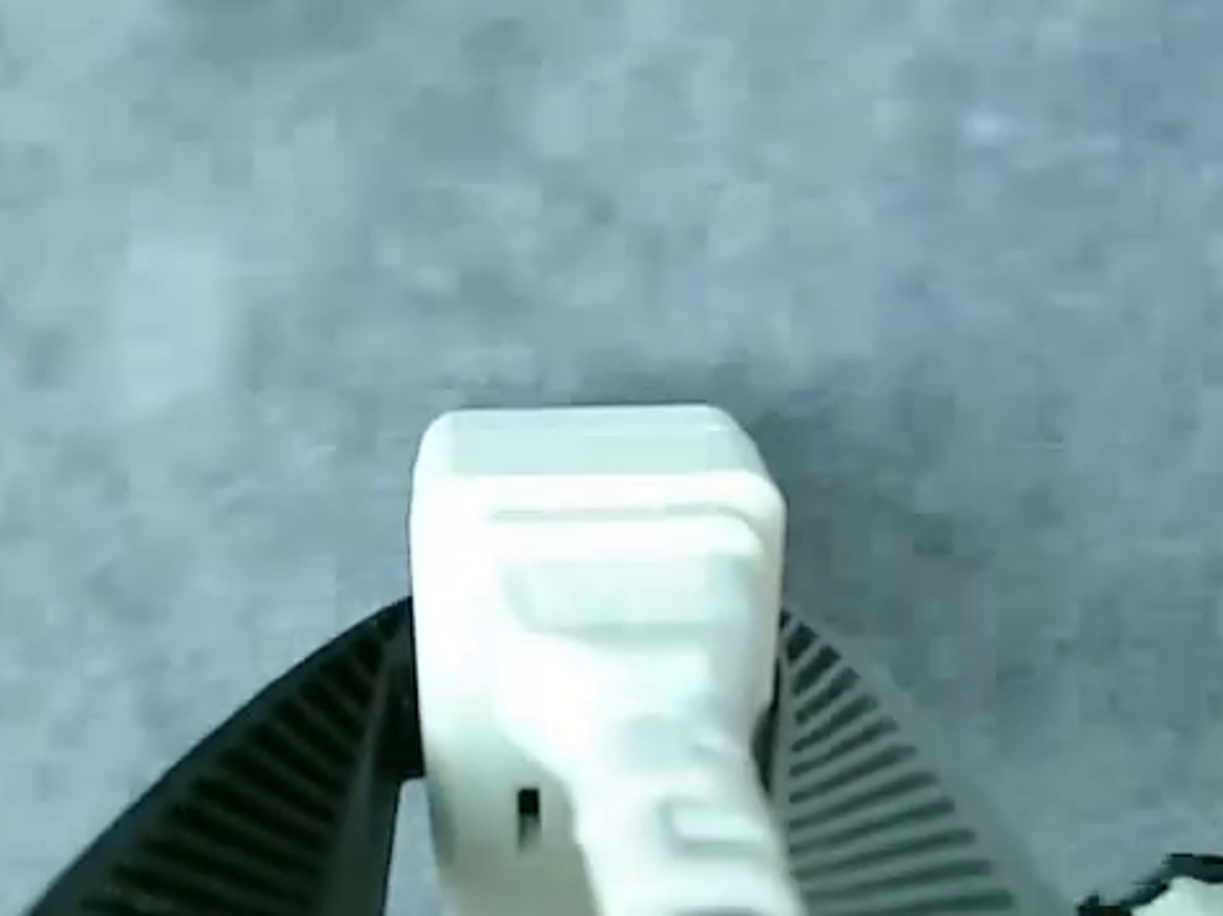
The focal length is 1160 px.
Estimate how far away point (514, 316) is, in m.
0.114
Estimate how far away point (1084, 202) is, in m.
0.112
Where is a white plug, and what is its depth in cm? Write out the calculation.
Pixel: (597, 548)
Edges: (421, 709), (769, 691)
Apparent size = sqrt((769 - 421)^2 + (709 - 691)^2) = 348 px
Real size ≈ 3.1 cm
Depth = focal length * real size / apparent size = 1160 * 3.1 / 348 = 10.3 cm
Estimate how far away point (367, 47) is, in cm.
9.8
